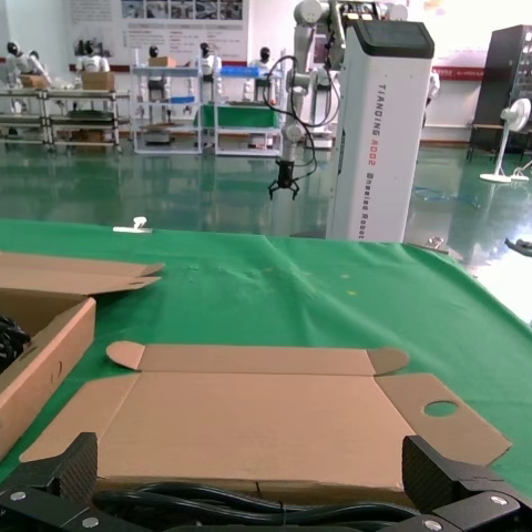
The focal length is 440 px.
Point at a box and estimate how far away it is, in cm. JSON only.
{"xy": [304, 426], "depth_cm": 32.6}
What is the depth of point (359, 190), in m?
1.553
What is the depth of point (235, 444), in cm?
29.8
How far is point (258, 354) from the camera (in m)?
0.451
